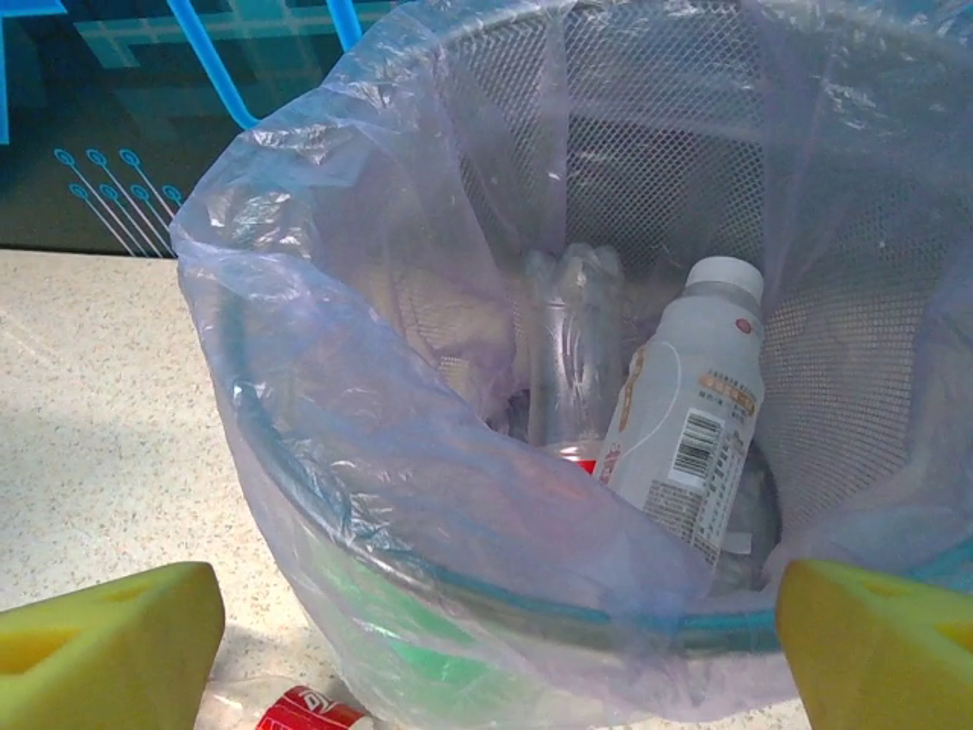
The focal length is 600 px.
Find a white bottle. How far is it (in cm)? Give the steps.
Position in the image: (684, 411)
Edges: (623, 386), (755, 422)
Size in pixels = √((755 − 623)² + (422 − 386)²) = 137 px
True size ≈ 6.6 cm
Depth = focal length × true size / size in pixels = 600 × 6.6 / 137 = 28.9 cm
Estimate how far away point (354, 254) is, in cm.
22.1
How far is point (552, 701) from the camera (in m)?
0.15
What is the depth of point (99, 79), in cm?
45.9
